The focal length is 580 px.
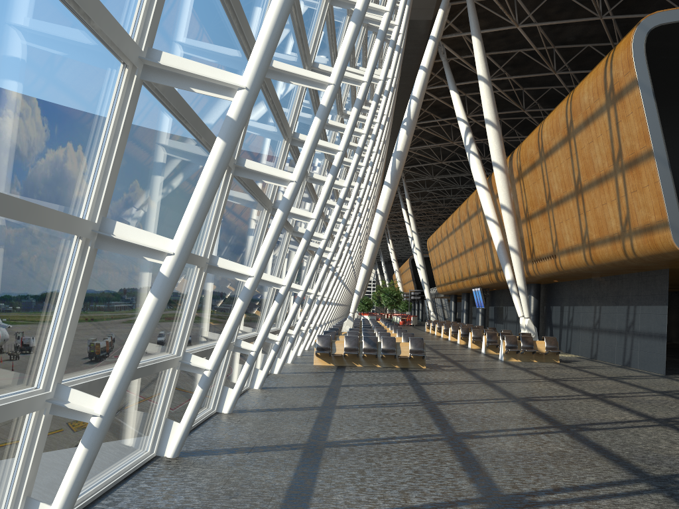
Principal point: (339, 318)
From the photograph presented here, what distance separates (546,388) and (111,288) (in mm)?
11024

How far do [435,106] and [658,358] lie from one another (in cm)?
3214

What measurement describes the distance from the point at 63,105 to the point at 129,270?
5.45 ft

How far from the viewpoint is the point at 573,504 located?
523 centimetres

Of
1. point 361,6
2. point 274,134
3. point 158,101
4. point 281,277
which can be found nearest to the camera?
point 158,101

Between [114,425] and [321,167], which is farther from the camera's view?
[321,167]

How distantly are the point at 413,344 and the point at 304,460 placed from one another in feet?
35.5

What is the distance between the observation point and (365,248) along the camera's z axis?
38632 millimetres

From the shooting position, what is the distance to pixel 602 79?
571 inches

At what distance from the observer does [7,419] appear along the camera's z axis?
332 cm

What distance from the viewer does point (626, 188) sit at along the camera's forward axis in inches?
570

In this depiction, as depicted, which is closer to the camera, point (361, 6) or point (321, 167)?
point (361, 6)

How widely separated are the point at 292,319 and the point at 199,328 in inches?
186

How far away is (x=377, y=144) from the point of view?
55.8 ft

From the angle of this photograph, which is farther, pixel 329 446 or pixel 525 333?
pixel 525 333

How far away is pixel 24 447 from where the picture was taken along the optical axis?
12.3 ft

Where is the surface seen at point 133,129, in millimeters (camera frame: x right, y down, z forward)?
(-1410, -1291, 4005)

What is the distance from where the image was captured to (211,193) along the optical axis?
12.1 feet

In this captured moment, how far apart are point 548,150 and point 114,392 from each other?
18318mm

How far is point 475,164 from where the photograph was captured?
26642mm

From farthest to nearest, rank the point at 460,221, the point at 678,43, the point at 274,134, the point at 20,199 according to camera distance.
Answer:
the point at 460,221, the point at 678,43, the point at 274,134, the point at 20,199

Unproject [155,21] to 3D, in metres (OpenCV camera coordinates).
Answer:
(-1.17, -1.89, 3.72)

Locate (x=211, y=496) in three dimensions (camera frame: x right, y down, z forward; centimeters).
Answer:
(-114, 159, 521)
